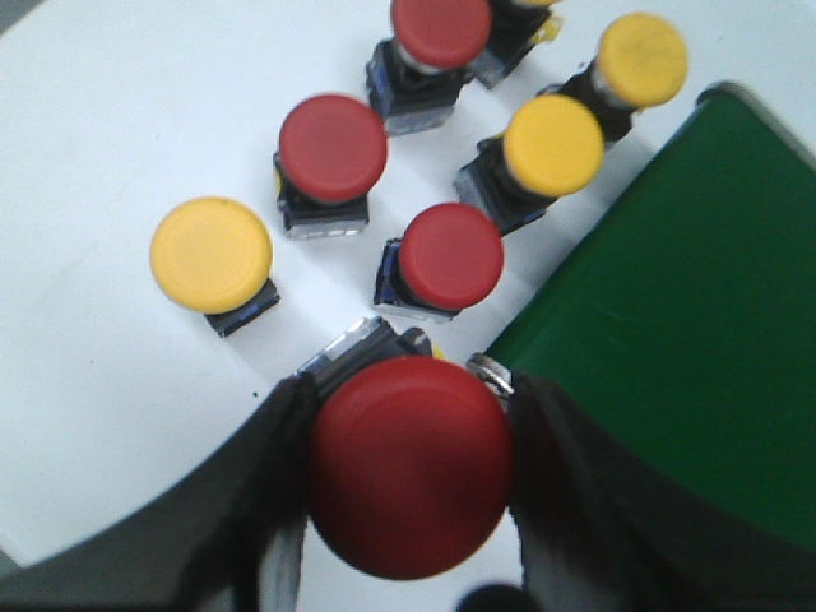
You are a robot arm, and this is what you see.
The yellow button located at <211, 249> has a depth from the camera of 204 mm.
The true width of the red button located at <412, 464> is 37 mm.
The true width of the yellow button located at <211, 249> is 37 mm.
